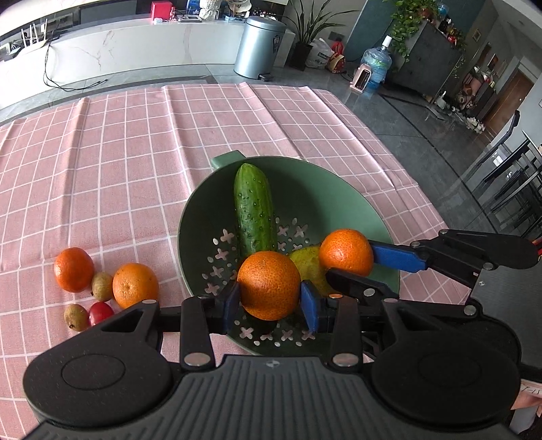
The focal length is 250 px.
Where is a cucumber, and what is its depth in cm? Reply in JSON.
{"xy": [254, 206], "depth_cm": 21.9}
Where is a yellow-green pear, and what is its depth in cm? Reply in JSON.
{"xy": [310, 264], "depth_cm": 21.8}
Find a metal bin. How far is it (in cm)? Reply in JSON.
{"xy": [259, 47], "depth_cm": 122.0}
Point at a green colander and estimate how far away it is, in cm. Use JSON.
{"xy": [338, 189], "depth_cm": 26.2}
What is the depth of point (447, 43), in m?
1.791
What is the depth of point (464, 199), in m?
1.462
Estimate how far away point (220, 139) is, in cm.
36.2
